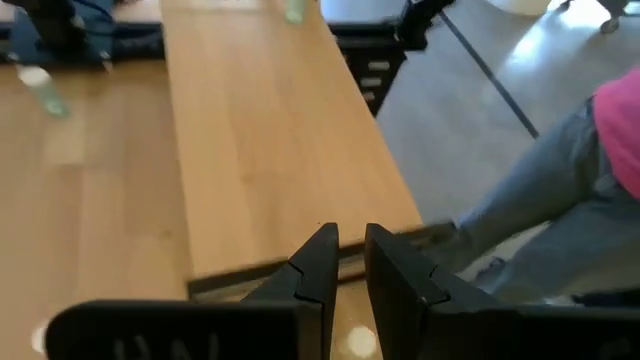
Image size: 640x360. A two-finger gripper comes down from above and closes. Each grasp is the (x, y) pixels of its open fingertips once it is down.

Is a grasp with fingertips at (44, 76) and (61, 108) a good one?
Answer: Yes

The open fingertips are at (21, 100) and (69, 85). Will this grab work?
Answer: Yes

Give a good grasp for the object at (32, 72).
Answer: [[24, 101], [67, 86]]

